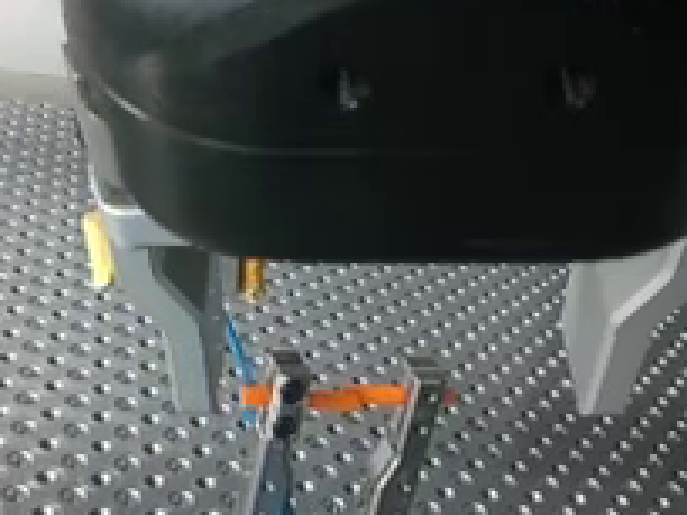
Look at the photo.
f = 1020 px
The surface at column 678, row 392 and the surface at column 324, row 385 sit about 19.5cm from each other.
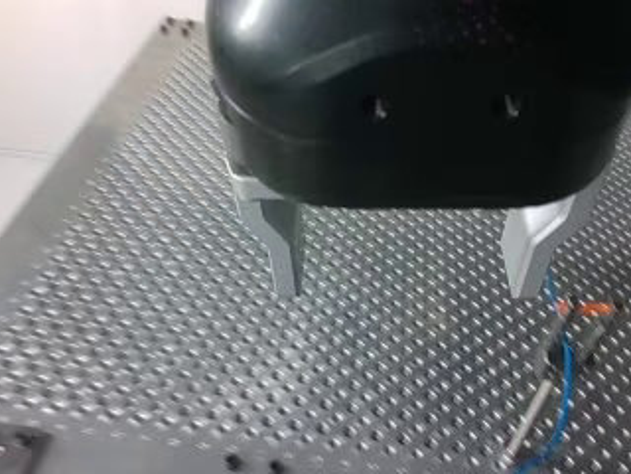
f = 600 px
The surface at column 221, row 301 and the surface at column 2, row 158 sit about 145.7cm from each other.
